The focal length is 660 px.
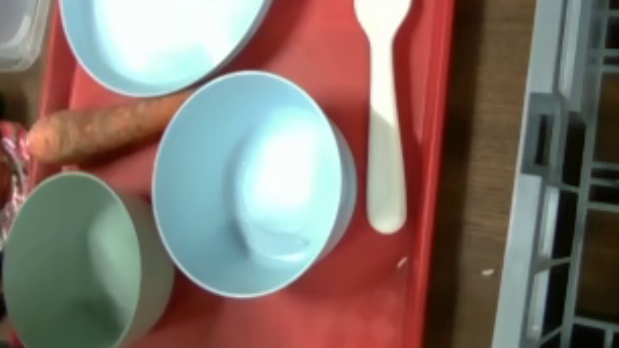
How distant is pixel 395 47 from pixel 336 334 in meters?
0.161

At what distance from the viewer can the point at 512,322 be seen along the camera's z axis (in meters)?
0.227

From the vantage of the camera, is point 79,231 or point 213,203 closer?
point 213,203

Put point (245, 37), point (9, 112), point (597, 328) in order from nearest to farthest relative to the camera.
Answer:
point (597, 328)
point (245, 37)
point (9, 112)

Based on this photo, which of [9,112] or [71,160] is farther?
[9,112]

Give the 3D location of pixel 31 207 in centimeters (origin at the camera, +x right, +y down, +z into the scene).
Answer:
(-17.3, 2.0, 41.8)

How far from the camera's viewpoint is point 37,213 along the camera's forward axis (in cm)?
42.3

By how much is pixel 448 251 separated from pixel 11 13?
1.212ft

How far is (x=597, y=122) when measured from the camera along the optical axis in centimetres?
30.0

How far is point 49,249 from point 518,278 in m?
0.316

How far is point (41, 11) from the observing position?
500 mm

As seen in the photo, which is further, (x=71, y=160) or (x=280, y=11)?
(x=71, y=160)

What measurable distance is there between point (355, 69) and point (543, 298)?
17.6 cm

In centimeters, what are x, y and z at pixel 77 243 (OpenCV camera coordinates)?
(-15.2, 4.5, 44.2)

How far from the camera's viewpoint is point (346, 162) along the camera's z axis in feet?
1.121

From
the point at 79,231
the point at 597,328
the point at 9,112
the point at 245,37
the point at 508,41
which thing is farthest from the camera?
the point at 9,112

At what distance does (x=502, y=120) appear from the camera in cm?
32.9

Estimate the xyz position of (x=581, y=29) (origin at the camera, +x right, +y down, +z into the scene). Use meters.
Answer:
(0.105, -0.056, 0.246)

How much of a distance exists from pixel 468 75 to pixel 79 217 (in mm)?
263

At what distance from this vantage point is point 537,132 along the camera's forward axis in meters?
0.231

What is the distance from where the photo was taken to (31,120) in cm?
50.5

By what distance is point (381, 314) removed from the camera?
0.354 meters

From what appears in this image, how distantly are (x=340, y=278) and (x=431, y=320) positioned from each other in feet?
0.182
